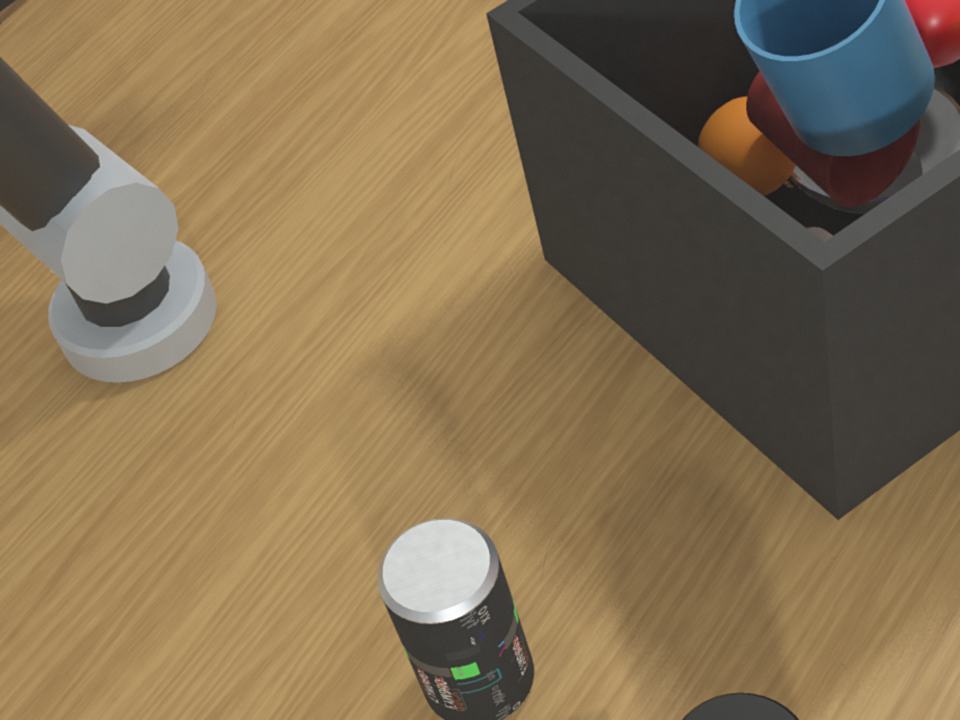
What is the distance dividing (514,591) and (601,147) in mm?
270

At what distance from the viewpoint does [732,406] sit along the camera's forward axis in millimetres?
1068

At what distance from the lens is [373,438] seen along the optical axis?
3.731 ft

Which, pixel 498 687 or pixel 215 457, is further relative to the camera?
pixel 215 457

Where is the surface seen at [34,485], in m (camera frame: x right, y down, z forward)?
(-0.302, 0.085, 1.168)

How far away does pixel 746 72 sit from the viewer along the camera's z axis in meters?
1.200

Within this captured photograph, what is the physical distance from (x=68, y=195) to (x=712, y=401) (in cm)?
43.2

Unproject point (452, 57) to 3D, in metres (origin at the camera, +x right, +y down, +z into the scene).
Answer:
(-0.022, -0.241, 1.376)

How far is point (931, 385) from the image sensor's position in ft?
3.275

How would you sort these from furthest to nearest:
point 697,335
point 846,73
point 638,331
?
point 638,331, point 697,335, point 846,73

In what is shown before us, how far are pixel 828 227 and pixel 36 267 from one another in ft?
1.937

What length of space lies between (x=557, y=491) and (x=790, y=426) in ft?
0.517

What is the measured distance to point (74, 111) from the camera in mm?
1425

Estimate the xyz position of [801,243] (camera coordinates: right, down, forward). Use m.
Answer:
(0.164, -0.059, 0.878)

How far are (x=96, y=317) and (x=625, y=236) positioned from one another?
1.259 ft

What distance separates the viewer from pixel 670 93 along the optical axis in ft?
3.828

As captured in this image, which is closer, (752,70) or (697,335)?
(697,335)

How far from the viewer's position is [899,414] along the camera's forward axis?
99.6 centimetres

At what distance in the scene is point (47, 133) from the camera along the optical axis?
1.077 m

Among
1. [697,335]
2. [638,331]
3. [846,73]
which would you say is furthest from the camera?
[638,331]

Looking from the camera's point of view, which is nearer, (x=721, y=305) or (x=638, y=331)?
(x=721, y=305)

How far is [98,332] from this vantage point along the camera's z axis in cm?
120.1

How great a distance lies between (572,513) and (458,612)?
190mm
